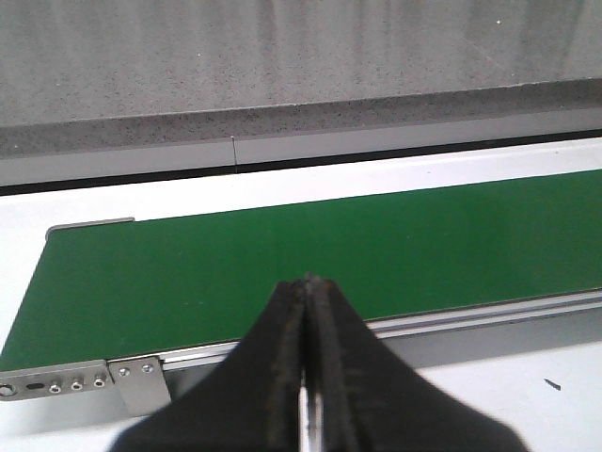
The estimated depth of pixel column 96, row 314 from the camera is 350 millimetres.
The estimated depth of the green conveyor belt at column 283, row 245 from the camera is 406 millimetres.
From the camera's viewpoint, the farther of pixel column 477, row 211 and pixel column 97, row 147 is pixel column 97, row 147.
